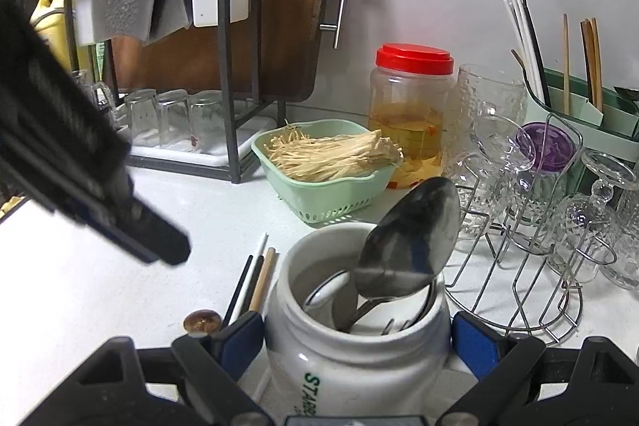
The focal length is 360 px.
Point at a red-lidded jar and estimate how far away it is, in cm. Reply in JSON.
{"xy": [411, 113], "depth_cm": 38.9}
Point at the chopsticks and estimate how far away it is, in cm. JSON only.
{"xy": [249, 276], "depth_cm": 30.4}
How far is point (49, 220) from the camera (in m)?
0.341
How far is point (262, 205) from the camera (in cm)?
39.0
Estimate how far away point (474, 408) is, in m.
0.062
